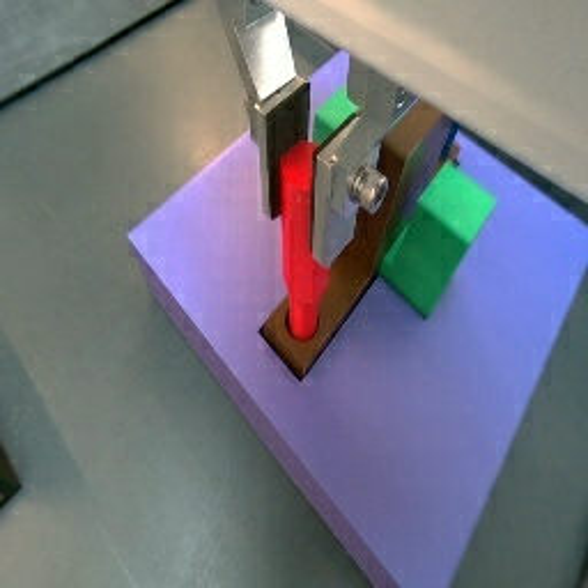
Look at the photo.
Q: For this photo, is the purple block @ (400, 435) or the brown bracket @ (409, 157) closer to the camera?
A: the brown bracket
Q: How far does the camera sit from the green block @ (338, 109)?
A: about 0.205 m
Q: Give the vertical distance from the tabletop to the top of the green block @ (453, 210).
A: about 0.108 m
